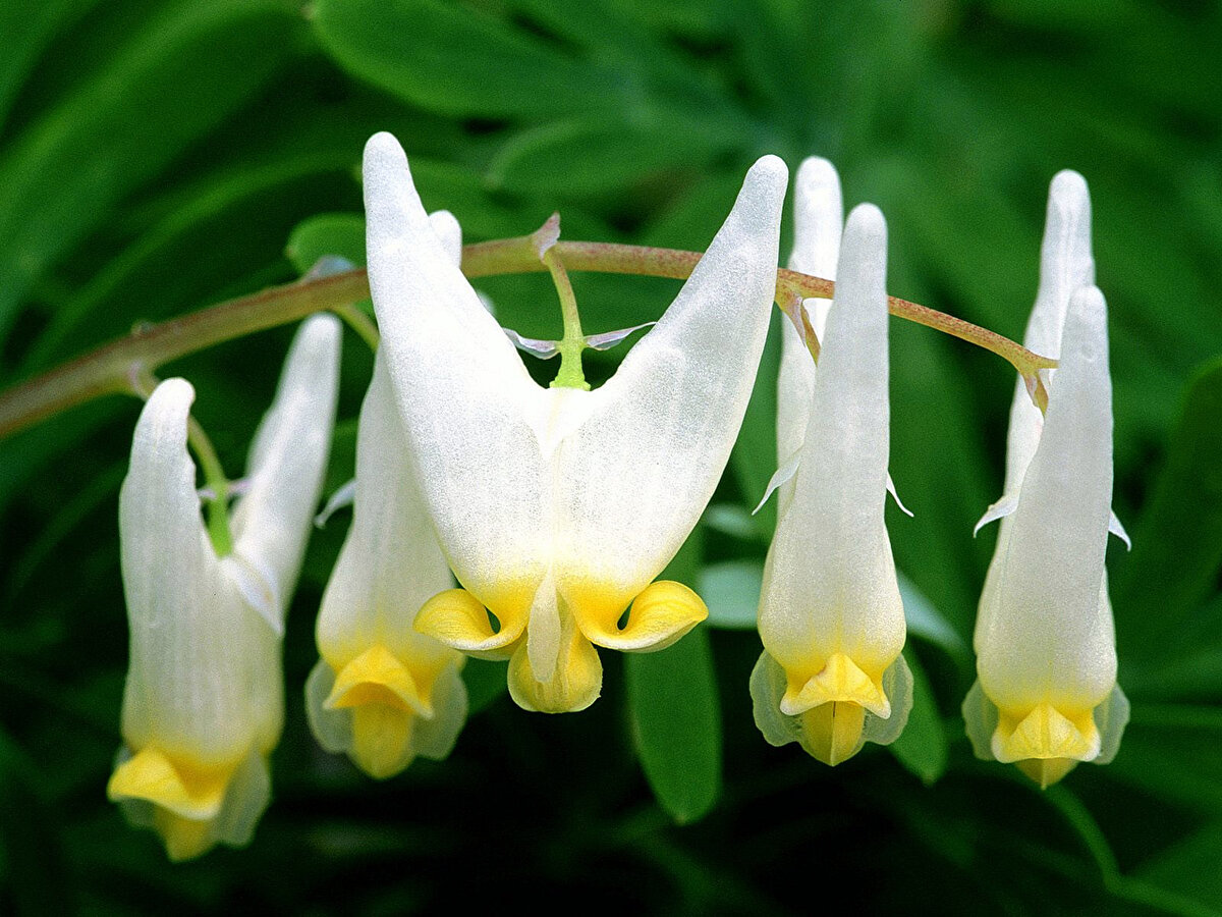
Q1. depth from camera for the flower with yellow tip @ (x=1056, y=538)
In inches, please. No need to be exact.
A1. 2 inches

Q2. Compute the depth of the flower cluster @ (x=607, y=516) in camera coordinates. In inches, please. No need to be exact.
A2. 2 inches

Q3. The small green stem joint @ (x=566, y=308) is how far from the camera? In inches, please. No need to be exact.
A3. 2 inches

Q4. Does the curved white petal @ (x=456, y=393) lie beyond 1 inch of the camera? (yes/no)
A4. yes

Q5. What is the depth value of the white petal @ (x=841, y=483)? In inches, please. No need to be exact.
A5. 2 inches

